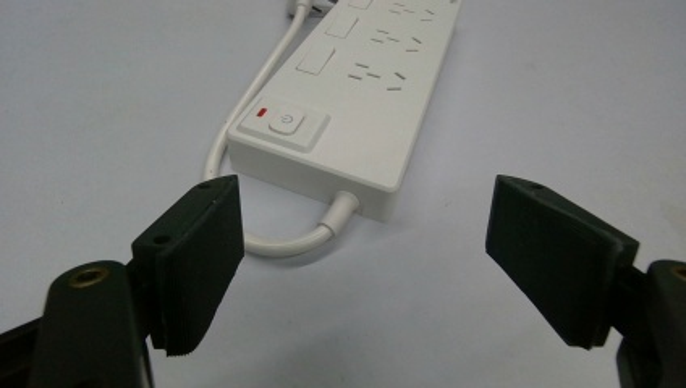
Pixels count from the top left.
camera-to-spot at column 478, row 335 distance:
144 mm.
the switch at column 285, row 123 to the power strip at column 356, row 105 straight line:
40 mm.
est. distance the spot at column 478, row 335 to the spot at column 651, row 353:
88 mm.
the power strip at column 356, row 105 depth from viewpoint:
186 mm.
farther from lens, the switch at column 285, row 123 or the spot at column 660, row 272:
The switch at column 285, row 123.
larger camera distance the spot at column 222, row 123 or the spot at column 651, row 353:
The spot at column 222, row 123.
